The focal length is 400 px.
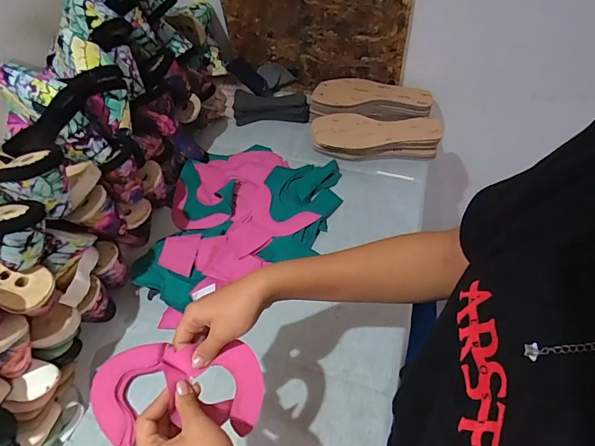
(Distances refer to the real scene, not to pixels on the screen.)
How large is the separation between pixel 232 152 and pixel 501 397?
2.307 ft

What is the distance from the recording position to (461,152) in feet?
3.12

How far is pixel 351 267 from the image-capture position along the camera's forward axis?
1.336 ft

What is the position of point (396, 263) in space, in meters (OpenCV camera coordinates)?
(0.101, 0.041, 0.402)

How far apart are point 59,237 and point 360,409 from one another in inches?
18.06

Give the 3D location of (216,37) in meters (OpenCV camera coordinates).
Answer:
(-0.165, -0.382, 0.838)

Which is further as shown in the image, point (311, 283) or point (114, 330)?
point (114, 330)

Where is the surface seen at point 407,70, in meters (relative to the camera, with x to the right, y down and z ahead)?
(0.219, -0.302, 0.780)

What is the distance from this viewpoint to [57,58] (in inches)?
24.41

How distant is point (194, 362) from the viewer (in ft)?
1.36

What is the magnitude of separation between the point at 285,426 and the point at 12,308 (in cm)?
36.6

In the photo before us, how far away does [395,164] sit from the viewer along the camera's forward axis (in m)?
0.77

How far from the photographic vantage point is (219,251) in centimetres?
67.8

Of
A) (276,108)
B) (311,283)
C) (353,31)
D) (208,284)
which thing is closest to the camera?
(311,283)

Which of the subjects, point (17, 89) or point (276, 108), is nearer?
point (17, 89)

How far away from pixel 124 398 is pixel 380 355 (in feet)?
1.21

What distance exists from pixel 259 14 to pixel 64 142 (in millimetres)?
427

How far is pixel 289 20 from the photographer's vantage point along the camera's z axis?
769 millimetres

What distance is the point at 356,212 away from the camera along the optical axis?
72.3cm

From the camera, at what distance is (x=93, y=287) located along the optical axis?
1.970ft

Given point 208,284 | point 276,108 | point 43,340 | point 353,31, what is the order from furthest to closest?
point 276,108 > point 353,31 > point 208,284 > point 43,340

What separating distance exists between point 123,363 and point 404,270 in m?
0.44

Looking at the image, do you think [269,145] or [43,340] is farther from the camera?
[269,145]
